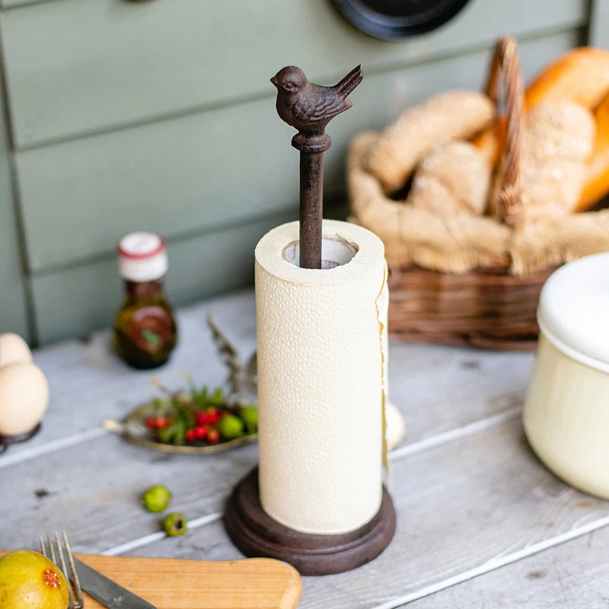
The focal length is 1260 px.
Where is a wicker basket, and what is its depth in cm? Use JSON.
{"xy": [480, 288], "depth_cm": 128.9}
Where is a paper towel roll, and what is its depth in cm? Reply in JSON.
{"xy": [322, 378], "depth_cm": 99.5}
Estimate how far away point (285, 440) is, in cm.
103.3
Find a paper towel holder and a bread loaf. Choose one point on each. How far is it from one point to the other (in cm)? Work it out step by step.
Paper towel holder: at (247, 492), depth ~ 111.3 cm
Bread loaf: at (426, 133), depth ~ 132.4 cm
Gap in the image plane ~ 39.0 cm
Depth gap = 132.4 - 111.3 = 21.1 cm
Distance = sqrt(gap in the image plane**2 + depth gap**2) = sqrt(39.0**2 + 21.1**2) = 44.3 cm
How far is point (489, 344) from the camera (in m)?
1.32
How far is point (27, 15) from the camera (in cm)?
121.0
